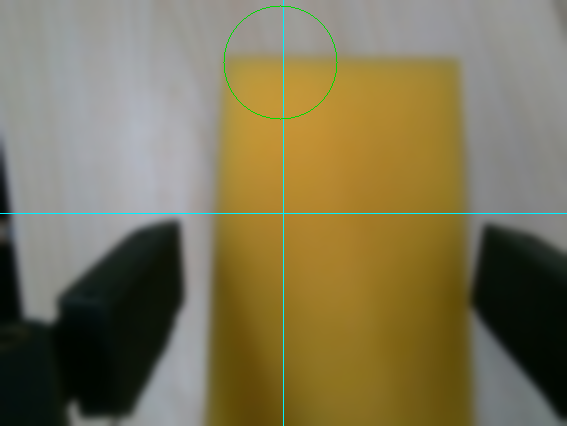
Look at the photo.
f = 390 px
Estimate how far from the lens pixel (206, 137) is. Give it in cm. 14.7
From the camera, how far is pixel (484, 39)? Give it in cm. 14.8
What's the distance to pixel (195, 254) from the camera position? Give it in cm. 14.1
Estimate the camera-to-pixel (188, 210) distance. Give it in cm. 14.3
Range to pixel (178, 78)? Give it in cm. 15.0
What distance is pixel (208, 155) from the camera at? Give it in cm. 14.6
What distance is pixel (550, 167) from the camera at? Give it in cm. 14.0
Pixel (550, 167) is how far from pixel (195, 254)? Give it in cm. 13.4
